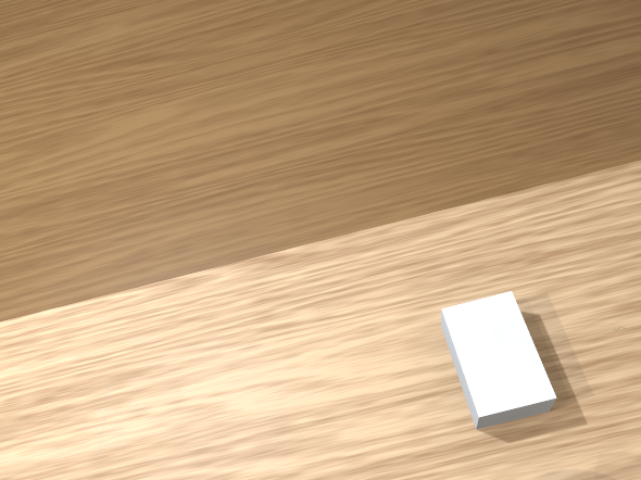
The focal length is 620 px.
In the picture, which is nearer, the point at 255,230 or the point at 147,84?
the point at 255,230

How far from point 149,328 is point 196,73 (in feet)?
0.748

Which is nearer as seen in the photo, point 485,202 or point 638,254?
point 638,254

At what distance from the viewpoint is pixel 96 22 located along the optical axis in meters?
0.568

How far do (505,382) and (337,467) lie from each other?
0.327 ft

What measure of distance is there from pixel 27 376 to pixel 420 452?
24.8 cm

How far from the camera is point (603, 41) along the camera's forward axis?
455 millimetres

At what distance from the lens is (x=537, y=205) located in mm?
391

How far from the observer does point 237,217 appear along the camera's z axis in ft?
1.405

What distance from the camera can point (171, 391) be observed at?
36.7 cm

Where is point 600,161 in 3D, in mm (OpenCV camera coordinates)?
(182, -51, 404)

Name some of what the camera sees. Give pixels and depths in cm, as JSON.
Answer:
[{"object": "block", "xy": [497, 361], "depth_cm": 32.0}]

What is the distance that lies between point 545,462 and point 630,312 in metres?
0.099

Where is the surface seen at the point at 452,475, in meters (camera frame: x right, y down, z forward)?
(0.068, 0.122, 0.318)

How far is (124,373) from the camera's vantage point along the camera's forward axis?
0.378 meters

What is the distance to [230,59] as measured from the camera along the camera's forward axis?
51.2 cm

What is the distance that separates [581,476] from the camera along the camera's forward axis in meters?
0.309

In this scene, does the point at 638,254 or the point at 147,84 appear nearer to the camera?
the point at 638,254
